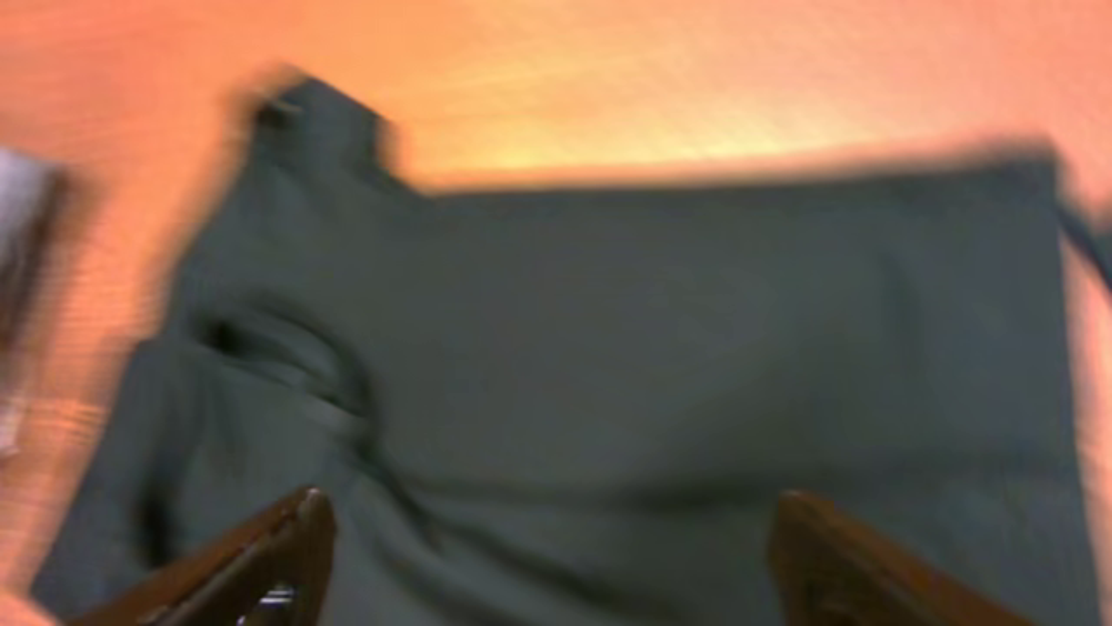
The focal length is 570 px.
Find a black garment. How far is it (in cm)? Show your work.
Location: (553, 371)
Edges: (139, 346), (1069, 377)
Size in pixels = √((1069 - 139)² + (377 - 346)²) = 931 px
Physical size ≈ 59.2 cm
Distance = focal length × physical size / size in pixels = 570 × 59.2 / 931 = 36.2 cm
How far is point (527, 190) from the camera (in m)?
0.371
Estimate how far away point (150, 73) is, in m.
0.496
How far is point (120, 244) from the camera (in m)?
0.462
